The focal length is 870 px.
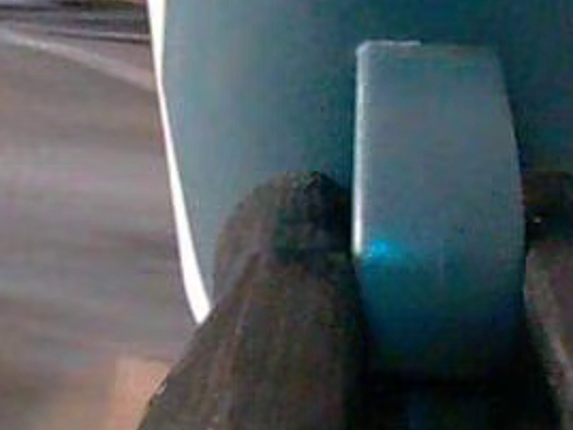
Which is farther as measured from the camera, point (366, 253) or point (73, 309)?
point (73, 309)

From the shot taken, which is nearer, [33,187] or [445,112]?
[445,112]

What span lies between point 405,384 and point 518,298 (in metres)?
0.013

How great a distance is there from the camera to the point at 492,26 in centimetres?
8.8

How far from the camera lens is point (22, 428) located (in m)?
0.208

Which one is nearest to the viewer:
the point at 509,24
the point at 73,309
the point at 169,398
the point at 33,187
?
the point at 169,398

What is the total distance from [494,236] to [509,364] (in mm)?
11

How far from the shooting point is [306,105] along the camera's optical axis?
97 millimetres

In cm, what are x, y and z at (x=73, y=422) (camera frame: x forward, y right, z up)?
(21.0, -4.9, -4.8)

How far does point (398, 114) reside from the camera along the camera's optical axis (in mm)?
80

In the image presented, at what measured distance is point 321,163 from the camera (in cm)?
9.9

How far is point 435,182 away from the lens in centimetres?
7.3

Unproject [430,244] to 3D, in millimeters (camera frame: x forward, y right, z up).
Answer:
(70, 12, -2)

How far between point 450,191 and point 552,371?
18 mm

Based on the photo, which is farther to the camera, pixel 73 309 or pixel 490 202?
pixel 73 309

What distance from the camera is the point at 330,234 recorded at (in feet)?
0.258

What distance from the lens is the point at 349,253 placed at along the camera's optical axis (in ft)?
0.250

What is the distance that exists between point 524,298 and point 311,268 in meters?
0.018

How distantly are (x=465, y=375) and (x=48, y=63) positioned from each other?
1.217ft

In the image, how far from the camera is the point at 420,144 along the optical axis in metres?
0.077

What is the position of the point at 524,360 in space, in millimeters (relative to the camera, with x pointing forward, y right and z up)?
(68, 19, -12)

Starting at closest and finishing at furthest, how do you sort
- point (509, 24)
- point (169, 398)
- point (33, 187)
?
1. point (169, 398)
2. point (509, 24)
3. point (33, 187)

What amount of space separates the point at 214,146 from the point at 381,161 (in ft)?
0.135
